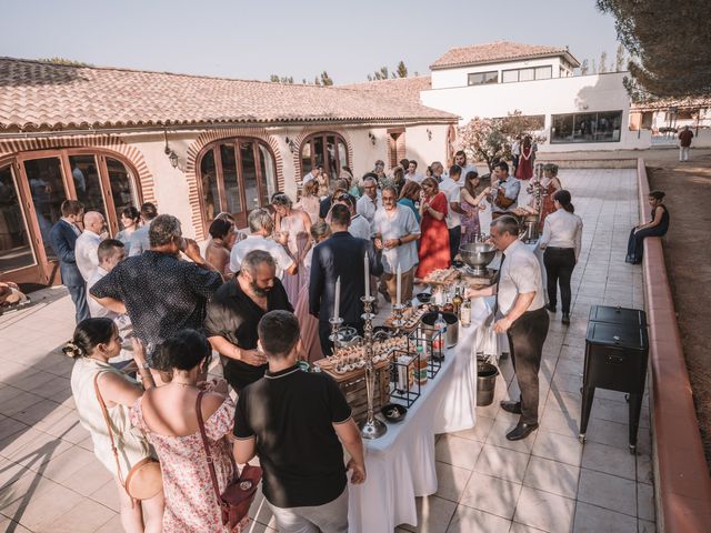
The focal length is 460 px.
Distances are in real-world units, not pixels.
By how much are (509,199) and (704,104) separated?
25783 mm

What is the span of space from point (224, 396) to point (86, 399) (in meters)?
0.81

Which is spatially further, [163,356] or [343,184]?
[343,184]

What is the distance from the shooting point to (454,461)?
3932 millimetres

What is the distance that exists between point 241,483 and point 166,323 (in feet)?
4.66

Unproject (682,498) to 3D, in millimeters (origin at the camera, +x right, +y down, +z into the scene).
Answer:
(1863, 1319, 2646)

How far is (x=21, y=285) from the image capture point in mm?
9352

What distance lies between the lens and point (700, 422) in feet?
13.6

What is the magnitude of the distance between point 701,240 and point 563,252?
244 inches

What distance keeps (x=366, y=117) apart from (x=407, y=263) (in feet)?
44.9

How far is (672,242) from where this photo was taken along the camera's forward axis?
10258mm

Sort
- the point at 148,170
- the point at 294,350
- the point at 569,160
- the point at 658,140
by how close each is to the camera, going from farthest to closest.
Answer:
the point at 658,140, the point at 569,160, the point at 148,170, the point at 294,350

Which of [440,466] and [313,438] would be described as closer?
[313,438]

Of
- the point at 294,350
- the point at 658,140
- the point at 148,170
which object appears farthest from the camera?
the point at 658,140

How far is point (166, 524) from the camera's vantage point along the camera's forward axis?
2.55 m

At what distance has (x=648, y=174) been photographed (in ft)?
66.3

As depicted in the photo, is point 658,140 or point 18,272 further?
point 658,140

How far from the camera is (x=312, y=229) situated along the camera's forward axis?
5160 mm

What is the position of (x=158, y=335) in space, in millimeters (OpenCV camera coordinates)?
(-1461, 514, 3443)

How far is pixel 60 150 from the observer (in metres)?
9.45

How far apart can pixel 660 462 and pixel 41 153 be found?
427 inches

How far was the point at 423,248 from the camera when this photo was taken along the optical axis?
668cm

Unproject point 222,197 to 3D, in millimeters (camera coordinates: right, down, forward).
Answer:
(-3735, -1954, 13078)
